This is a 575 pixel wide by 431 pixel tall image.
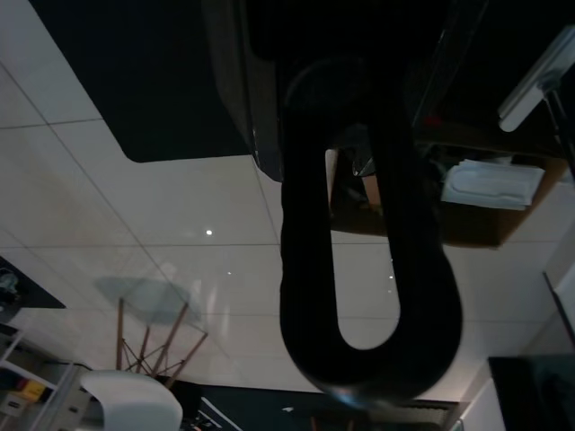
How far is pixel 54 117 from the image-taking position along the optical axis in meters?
0.914

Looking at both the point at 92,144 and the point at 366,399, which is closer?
the point at 366,399

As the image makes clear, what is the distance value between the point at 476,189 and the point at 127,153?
0.893 metres

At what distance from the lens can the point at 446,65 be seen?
2.56 inches

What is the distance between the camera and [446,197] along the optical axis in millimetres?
842

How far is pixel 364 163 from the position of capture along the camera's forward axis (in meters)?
0.086

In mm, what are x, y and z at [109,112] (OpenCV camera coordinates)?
(-453, -264, 886)

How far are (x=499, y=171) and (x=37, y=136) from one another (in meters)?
1.162

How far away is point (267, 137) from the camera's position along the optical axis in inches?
2.73

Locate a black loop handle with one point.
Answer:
[368,296]

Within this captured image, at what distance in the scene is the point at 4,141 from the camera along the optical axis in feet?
3.230

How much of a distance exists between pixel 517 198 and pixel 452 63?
88.4 cm

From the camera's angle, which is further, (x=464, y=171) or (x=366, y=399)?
(x=464, y=171)

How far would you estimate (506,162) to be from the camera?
2.524ft

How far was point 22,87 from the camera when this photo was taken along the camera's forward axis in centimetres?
86.3

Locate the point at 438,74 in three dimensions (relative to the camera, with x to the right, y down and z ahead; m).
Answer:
(0.027, -0.027, 0.066)

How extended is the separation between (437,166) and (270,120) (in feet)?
2.667
